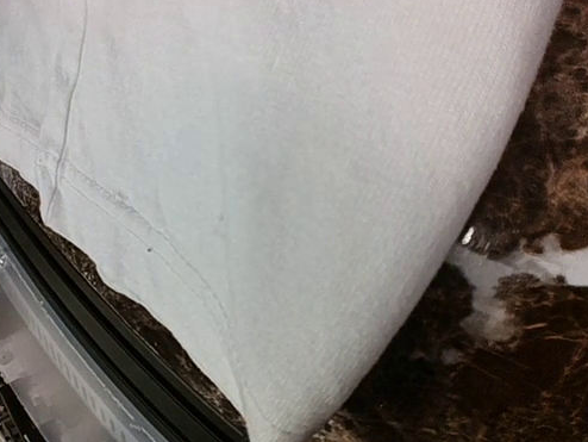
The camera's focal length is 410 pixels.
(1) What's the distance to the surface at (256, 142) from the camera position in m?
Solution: 0.072 metres
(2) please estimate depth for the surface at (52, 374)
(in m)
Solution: 0.271 metres
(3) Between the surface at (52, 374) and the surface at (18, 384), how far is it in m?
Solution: 0.292 metres
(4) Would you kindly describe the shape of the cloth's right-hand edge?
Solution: It is a long, smooth, gently curving edge.
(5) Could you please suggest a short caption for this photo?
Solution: White fabric over a brown patterned surface
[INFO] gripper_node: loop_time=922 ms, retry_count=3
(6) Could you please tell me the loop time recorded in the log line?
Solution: The recorded loop time is 922 ms.
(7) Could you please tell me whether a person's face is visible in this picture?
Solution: No, there isn't.
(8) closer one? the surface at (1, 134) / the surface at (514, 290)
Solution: the surface at (514, 290)
